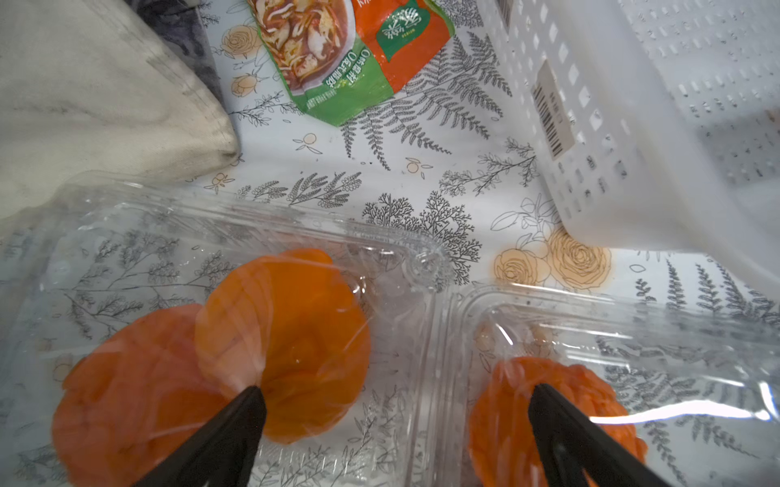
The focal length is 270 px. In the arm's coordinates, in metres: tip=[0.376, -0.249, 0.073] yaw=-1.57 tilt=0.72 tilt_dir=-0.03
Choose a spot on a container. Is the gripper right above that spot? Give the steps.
Container: pixel (689, 369)
Spot straight below the gripper: (391, 366)
Error right in the image ≈ 0.167 m
Error up in the image ≈ -0.002 m
Image right, in the arm's axes = (cos(yaw), sin(yaw)) = (cos(-1.57), sin(-1.57)) = (0.001, -1.000)
Image up, in the arm's axes = (-sin(yaw), cos(yaw)) = (1.000, 0.001)
Move = error right · image right + error up · image up = 0.167 · (0.001, -1.000) + (-0.002) · (1.000, 0.001) = (-0.002, -0.167) m
New position = tip + move = (0.376, -0.249) + (-0.002, -0.167) = (0.374, -0.416) m
Length of the move = √((-0.002)² + (-0.167)²) = 0.167 m
Lined up (within 0.02 m)? 0.167 ≥ 0.02, so no
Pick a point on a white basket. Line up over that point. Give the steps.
White basket: pixel (664, 178)
Spot straight below the gripper: (391, 366)
Error right in the image ≈ 0.068 m
Error up in the image ≈ 0.057 m
Image right, in the arm's axes = (cos(yaw), sin(yaw)) = (cos(-1.57), sin(-1.57)) = (0.001, -1.000)
Image up, in the arm's axes = (-sin(yaw), cos(yaw)) = (1.000, 0.001)
Move = error right · image right + error up · image up = 0.068 · (0.001, -1.000) + 0.057 · (1.000, 0.001) = (0.057, -0.068) m
New position = tip + move = (0.376, -0.249) + (0.057, -0.068) = (0.433, -0.317) m
Length of the move = √(0.057² + (-0.068)²) = 0.089 m
Lined up before the move (within 0.02 m)? 0.089 ≥ 0.02, so no
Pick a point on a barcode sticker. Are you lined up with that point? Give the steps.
Barcode sticker: pixel (553, 117)
Spot straight below the gripper: (391, 366)
Error right in the image ≈ 0.079 m
Error up in the image ≈ 0.114 m
Image right, in the arm's axes = (cos(yaw), sin(yaw)) = (cos(-1.57), sin(-1.57)) = (0.001, -1.000)
Image up, in the arm's axes = (-sin(yaw), cos(yaw)) = (1.000, 0.001)
Move = error right · image right + error up · image up = 0.079 · (0.001, -1.000) + 0.114 · (1.000, 0.001) = (0.114, -0.079) m
New position = tip + move = (0.376, -0.249) + (0.114, -0.079) = (0.490, -0.328) m
Length of the move = √(0.114² + (-0.079)²) = 0.139 m
Lined up (within 0.02 m)? 0.139 ≥ 0.02, so no
